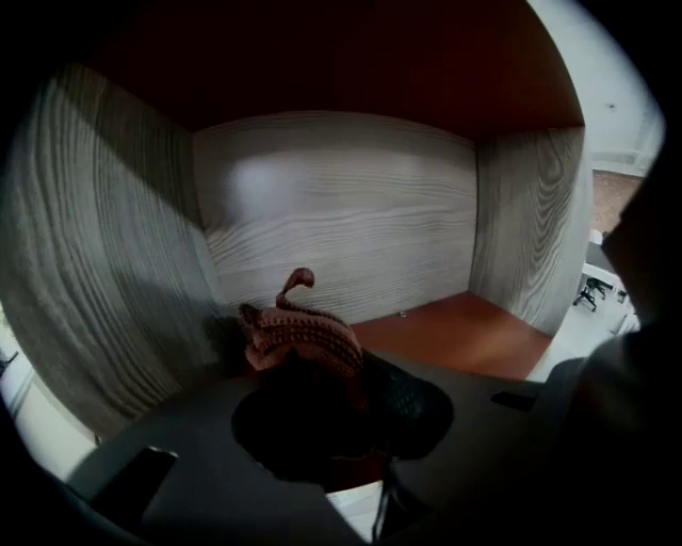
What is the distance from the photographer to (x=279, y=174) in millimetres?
111

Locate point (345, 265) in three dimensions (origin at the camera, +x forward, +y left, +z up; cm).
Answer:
(15.1, -0.5, 0.8)

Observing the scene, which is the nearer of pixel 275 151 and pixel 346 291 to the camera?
pixel 275 151

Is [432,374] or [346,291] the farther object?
[346,291]

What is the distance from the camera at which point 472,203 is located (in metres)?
0.161

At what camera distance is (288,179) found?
114 millimetres

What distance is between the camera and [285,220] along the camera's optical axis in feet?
0.407

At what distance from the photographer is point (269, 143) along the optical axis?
0.100 metres

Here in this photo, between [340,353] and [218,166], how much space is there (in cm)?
16.4

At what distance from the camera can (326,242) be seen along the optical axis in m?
0.140

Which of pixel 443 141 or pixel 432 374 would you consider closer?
pixel 432 374

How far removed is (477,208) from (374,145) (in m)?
0.157

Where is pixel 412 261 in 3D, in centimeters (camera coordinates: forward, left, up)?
(16.6, -7.8, 1.2)

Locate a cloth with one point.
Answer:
[304, 332]

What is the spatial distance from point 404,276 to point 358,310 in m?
0.063

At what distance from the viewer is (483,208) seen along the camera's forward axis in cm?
15.6

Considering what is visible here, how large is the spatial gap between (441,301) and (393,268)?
9.4 centimetres

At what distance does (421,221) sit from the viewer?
0.153 m
